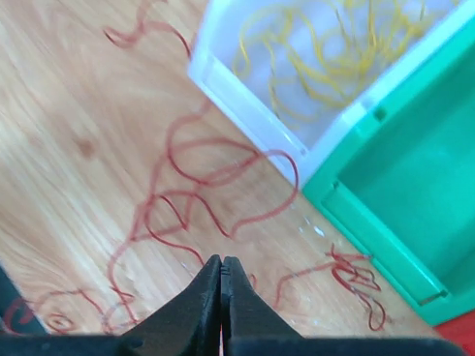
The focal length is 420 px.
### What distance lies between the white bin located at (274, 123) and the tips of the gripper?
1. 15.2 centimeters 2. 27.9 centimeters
1

